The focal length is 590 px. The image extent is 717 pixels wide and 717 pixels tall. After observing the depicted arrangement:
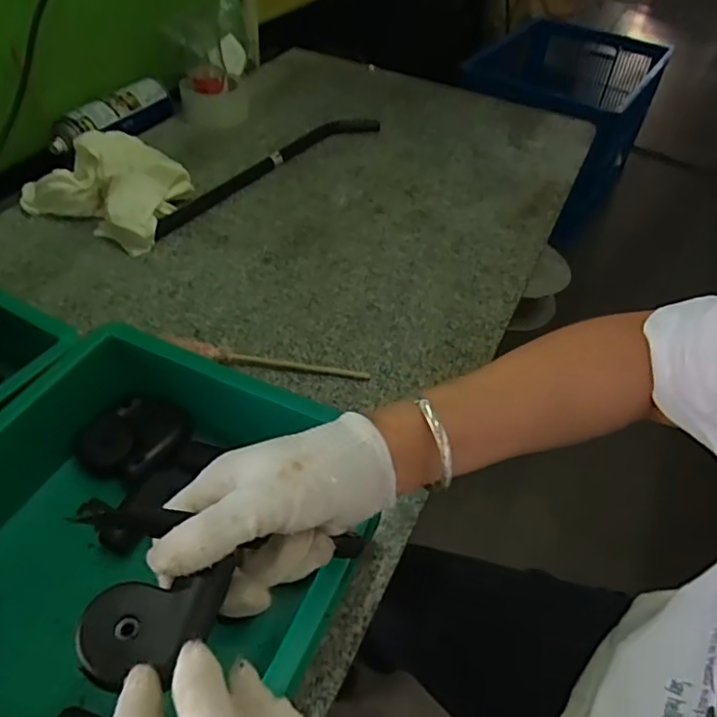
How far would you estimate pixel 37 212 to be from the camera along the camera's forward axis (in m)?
0.69

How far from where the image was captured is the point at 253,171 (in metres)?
0.77

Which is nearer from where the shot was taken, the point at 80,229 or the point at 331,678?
the point at 331,678

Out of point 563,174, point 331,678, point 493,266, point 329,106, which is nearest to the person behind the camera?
point 331,678

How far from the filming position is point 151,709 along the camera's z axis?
0.22 meters

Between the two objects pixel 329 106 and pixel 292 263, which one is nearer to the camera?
pixel 292 263

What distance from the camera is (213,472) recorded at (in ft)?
0.99

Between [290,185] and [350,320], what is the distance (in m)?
0.27

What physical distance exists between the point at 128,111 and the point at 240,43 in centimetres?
27.7

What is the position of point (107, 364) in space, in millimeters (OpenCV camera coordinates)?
(-202, 5, 472)

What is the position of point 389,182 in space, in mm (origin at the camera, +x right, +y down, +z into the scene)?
(44, -244, 813)

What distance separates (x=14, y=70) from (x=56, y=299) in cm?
35.3

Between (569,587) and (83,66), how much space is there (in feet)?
3.23

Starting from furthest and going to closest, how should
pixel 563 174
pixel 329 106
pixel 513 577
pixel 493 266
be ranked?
pixel 329 106 > pixel 563 174 > pixel 493 266 > pixel 513 577

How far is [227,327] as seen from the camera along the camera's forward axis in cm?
59.0

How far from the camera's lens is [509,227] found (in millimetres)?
734

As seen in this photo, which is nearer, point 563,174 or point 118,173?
point 118,173

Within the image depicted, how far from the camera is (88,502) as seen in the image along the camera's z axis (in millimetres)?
446

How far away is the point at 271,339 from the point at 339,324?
0.07 m

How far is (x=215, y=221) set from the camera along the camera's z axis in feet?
2.34

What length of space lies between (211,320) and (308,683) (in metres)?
0.35

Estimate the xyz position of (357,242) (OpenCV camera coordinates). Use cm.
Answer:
(-0.2, -13.9, 69.8)

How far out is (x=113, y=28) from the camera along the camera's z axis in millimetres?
877
